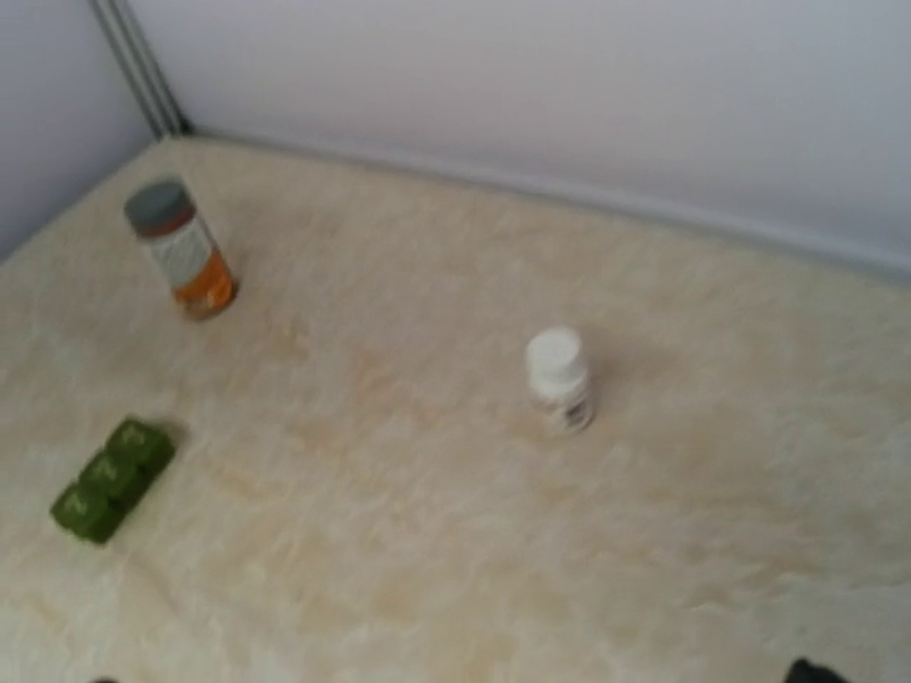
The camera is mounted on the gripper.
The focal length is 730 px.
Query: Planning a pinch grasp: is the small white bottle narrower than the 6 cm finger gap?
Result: Yes
